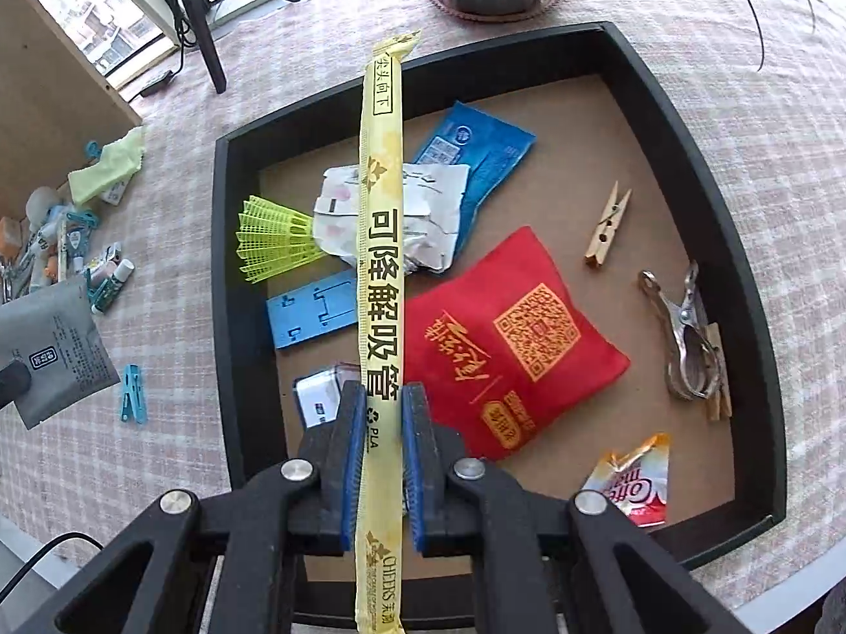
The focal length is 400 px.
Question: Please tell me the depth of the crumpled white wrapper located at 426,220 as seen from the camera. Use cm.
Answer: About 23.9 centimeters.

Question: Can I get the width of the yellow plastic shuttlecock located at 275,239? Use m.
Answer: That'd be about 0.052 meters.

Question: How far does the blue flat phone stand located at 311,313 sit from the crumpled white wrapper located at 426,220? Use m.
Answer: roughly 0.096 meters

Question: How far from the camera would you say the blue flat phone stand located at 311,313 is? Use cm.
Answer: It's 26.0 centimeters away.

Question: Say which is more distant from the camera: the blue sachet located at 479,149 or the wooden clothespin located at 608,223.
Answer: The blue sachet.

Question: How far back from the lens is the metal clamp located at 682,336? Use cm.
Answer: Roughly 18.4 centimeters from the viewpoint.

